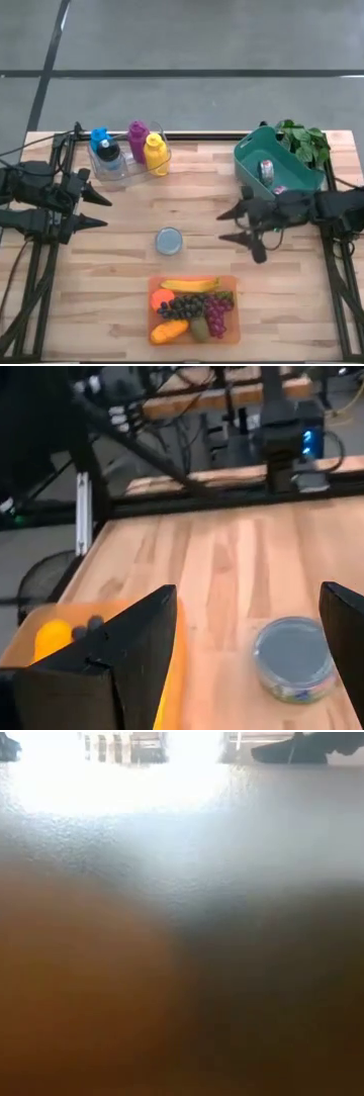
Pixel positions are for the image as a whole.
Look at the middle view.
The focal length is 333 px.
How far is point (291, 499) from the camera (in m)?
0.634
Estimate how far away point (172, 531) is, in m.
0.613
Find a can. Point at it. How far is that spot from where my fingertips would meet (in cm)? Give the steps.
Where the fingertips would meet: at (256, 603), depth: about 10.9 cm
Can: at (294, 657), depth: about 32.9 cm
Ahead = object depth - fingertip depth = 32.9 - 10.9 = 22.0 cm
Right of the fingertips: about 5.9 cm
Down from the fingertips: about 9.1 cm
Straight-line distance = sqrt(ahead^2 + right^2 + down^2) = sqrt(22.0^2 + 5.9^2 + 9.1^2) = 24.5 cm
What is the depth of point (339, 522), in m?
0.563
